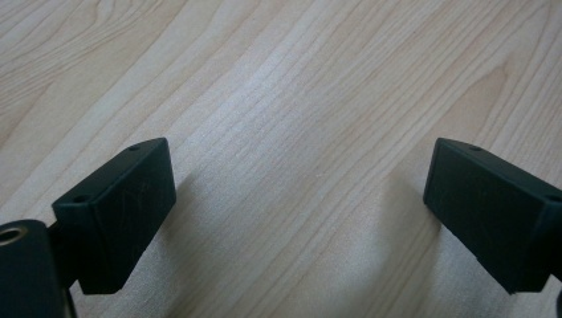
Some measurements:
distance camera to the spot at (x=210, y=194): 3.9 inches
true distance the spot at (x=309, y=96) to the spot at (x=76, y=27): 4.3 inches
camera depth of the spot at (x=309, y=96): 4.5 inches
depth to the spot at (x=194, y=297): 3.4 inches
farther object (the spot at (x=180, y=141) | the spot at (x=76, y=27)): the spot at (x=76, y=27)
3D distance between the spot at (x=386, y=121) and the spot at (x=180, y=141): 3.1 inches
